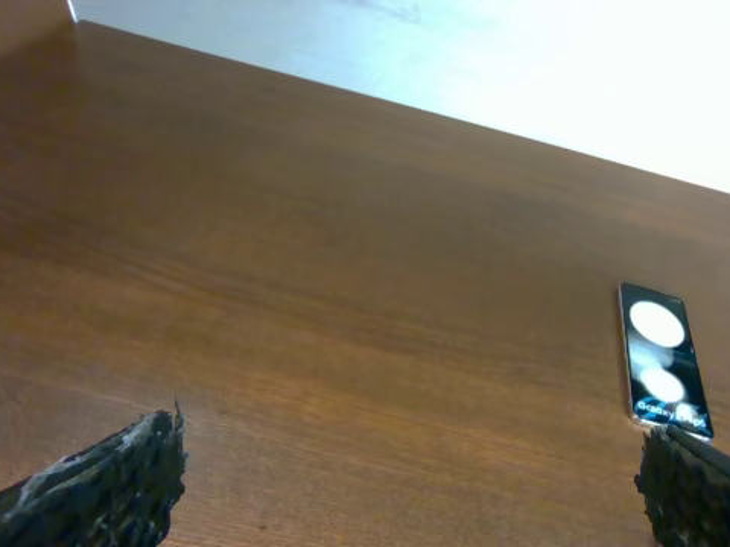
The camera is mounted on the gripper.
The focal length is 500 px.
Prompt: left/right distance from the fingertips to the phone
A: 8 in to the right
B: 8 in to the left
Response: A

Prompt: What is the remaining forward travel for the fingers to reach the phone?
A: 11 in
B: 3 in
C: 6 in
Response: A

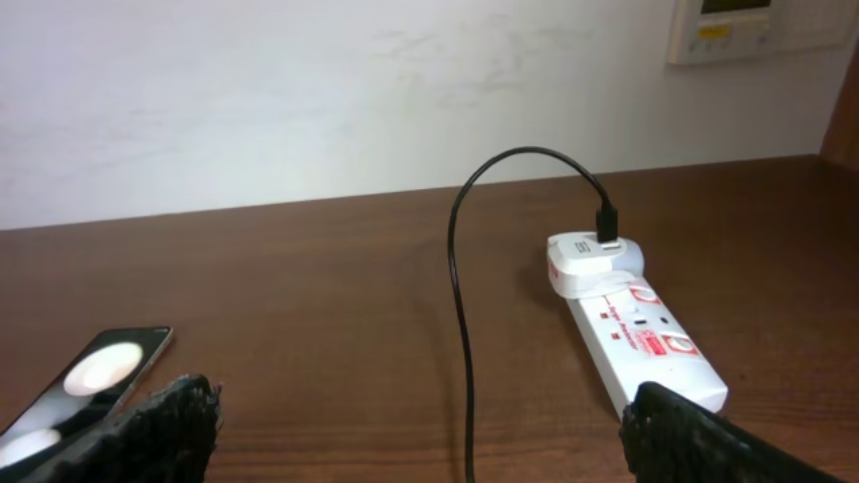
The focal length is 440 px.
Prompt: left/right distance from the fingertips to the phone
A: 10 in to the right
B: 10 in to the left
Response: B

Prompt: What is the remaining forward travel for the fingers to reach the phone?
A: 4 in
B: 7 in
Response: B

